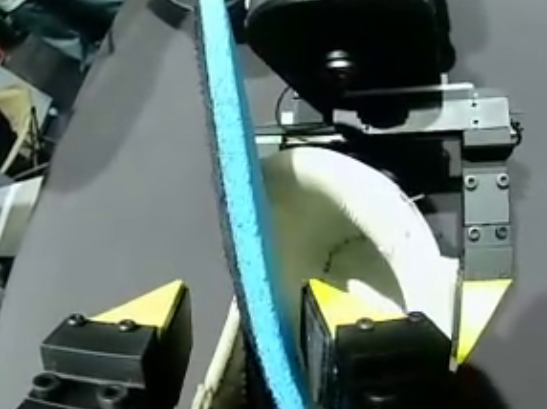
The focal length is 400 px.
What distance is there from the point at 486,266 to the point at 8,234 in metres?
0.995

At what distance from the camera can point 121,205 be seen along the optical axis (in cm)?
32.9

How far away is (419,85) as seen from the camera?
5.99 inches

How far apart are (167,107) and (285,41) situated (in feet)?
0.863

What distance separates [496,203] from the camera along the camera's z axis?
14.7cm

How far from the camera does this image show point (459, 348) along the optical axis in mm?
143

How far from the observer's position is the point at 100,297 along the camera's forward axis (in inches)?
11.39

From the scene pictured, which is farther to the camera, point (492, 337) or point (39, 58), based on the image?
point (39, 58)

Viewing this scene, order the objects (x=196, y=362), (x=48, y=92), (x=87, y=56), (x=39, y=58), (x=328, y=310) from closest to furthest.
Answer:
(x=328, y=310)
(x=196, y=362)
(x=87, y=56)
(x=48, y=92)
(x=39, y=58)

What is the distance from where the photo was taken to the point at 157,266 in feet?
0.917

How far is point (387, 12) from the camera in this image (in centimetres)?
10.5

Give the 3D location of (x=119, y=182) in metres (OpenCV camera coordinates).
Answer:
(-0.137, -0.017, 0.343)

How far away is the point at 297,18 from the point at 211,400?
0.123 meters

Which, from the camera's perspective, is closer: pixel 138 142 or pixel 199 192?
pixel 199 192

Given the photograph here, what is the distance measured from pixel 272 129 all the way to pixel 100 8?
4.633 feet

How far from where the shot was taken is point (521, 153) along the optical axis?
198 mm

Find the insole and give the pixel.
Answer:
(247, 253)

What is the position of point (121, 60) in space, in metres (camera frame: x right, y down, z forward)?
(-0.191, -0.178, 0.459)
